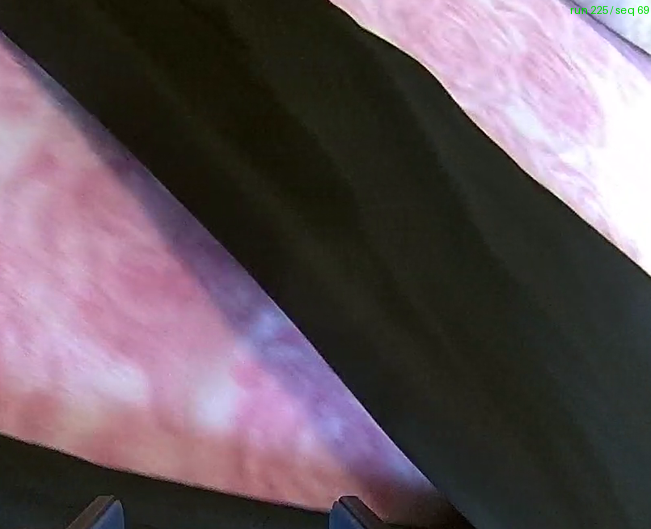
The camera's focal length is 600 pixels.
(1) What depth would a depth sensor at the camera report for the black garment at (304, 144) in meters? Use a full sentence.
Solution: The scene depth at the black garment at (304, 144) is 0.262 meters.
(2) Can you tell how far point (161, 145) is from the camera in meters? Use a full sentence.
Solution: The camera is separated from point (161, 145) by 0.232 meters.
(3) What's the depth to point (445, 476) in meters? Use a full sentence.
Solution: By my estimate, point (445, 476) is 0.232 meters from the camera.
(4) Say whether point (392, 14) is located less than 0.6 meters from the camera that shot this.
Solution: Yes
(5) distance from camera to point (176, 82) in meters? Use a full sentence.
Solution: Measured from the camera, point (176, 82) is 0.247 meters away.
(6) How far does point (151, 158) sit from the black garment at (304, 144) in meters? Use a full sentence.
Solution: The segment joining the black garment at (304, 144) and point (151, 158) has a length of 0.068 meters.
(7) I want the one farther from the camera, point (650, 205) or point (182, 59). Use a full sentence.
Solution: Depth comparison of point (650, 205) and point (182, 59): the farther is point (650, 205).
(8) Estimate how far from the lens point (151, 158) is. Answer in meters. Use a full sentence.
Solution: The estimated depth of point (151, 158) from the camera is 0.229 meters.
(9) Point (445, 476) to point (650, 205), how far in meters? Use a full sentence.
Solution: Between point (445, 476) and point (650, 205), the distance is 0.315 meters.
